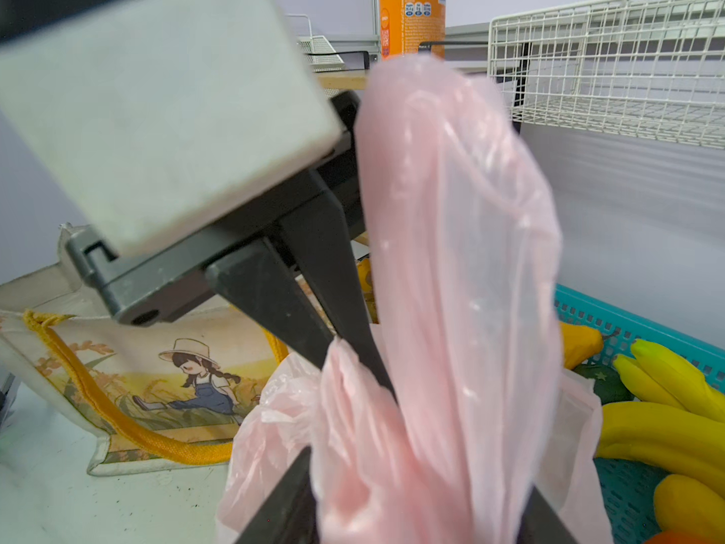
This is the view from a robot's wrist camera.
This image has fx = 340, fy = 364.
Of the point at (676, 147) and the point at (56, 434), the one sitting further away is the point at (56, 434).
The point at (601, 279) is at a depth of 0.446 meters.
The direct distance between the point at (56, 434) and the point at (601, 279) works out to 0.728 meters.
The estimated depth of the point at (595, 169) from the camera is 0.417 meters.
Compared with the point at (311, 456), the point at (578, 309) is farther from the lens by 0.321 meters.
